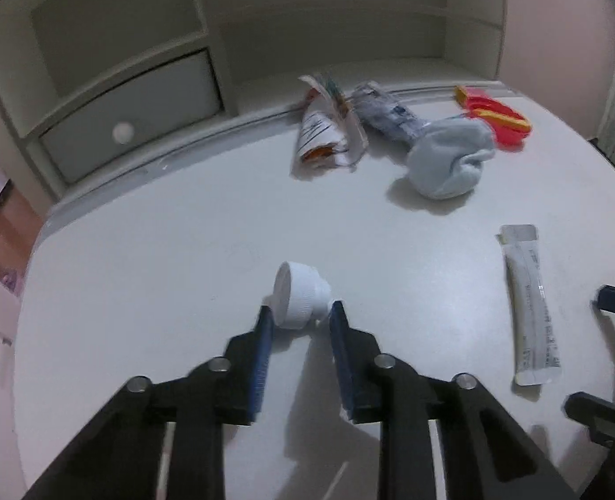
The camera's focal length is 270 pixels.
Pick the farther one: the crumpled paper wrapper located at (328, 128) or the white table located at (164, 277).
The crumpled paper wrapper.
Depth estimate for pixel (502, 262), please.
137 millimetres.
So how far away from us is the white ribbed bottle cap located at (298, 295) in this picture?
110 millimetres.
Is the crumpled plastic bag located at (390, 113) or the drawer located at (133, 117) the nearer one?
The crumpled plastic bag.
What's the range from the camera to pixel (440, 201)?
171 millimetres.
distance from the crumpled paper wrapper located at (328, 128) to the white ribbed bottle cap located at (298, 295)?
140 millimetres.
